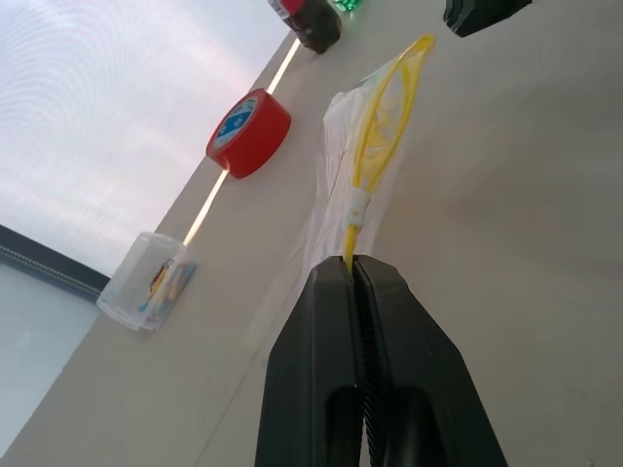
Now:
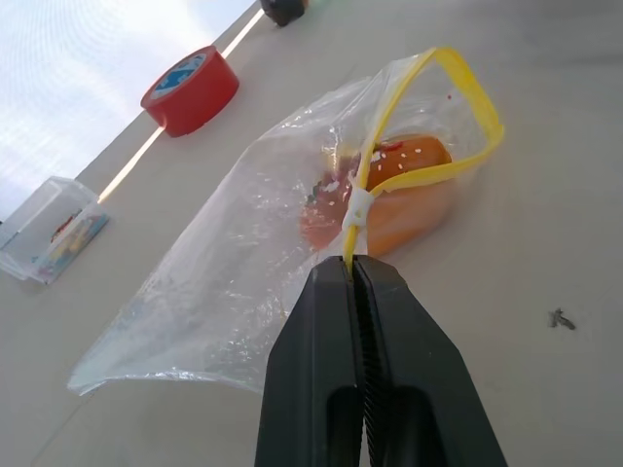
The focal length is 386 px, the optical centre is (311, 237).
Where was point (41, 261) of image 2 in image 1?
[146, 310]
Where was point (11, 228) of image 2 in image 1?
[117, 283]
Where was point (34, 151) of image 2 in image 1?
[121, 208]
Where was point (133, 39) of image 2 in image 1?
[188, 91]
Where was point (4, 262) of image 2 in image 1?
[117, 315]
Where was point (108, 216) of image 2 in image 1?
[195, 263]
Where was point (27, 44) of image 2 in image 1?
[104, 118]
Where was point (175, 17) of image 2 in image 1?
[221, 62]
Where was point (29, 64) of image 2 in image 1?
[108, 134]
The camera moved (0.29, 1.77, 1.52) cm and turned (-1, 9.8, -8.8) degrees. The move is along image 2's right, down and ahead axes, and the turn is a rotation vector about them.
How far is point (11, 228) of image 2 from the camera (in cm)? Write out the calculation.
In image 1: (117, 283)
Lens distortion: too large to triangulate
Estimated depth ~ 41.7 cm
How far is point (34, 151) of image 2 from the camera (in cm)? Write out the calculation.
In image 1: (121, 208)
Lens distortion: small
With the camera's turn undone = (121, 208) rotated by (1, -9.8, 8.8) degrees = (39, 160)
Parallax in y = 160 - 151 = 9 px, too small to triangulate
Estimated depth ~ 70.4 cm
